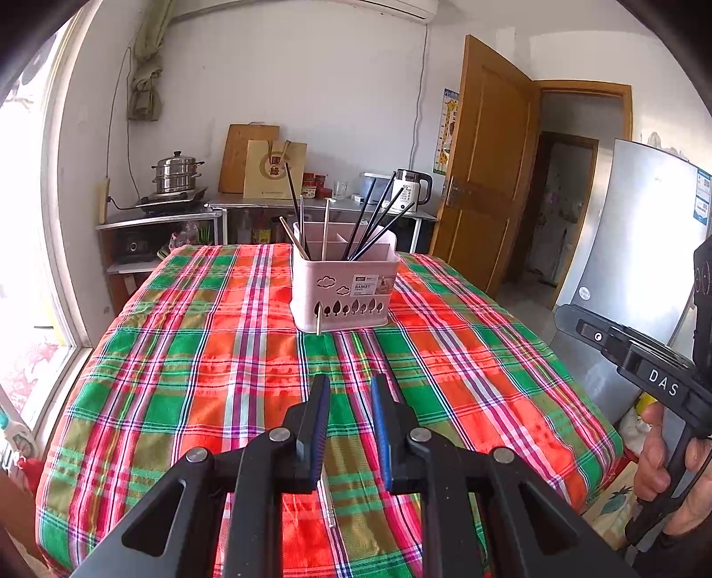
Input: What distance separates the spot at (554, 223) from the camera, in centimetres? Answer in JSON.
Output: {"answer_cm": 292.2}
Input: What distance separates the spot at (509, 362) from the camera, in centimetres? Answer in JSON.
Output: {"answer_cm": 38.9}
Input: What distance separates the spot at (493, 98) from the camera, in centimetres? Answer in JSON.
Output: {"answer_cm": 110.4}
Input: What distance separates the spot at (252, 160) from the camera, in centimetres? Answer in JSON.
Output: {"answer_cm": 116.5}
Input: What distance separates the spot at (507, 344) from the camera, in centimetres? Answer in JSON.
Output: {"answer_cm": 43.2}
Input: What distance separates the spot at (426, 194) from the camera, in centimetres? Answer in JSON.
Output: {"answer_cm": 133.5}
